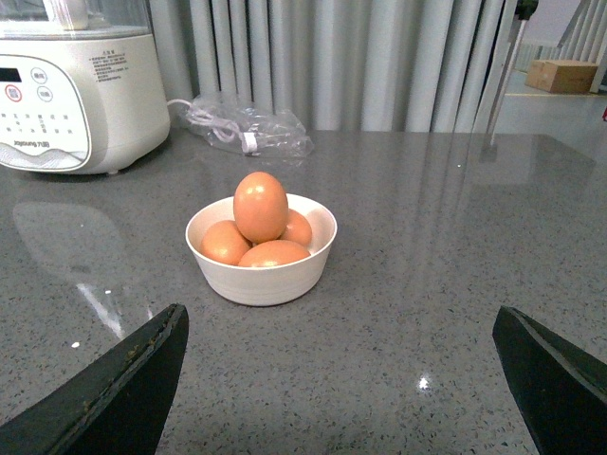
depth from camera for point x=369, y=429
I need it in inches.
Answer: 8.1 inches
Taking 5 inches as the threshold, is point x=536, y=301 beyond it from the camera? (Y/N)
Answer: Y
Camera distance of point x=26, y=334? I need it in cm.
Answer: 26.3 centimetres
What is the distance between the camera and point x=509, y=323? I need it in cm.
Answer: 9.5 centimetres
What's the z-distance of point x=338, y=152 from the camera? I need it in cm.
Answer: 60.4 centimetres
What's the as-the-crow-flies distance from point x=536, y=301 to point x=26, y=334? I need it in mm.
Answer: 381 millimetres
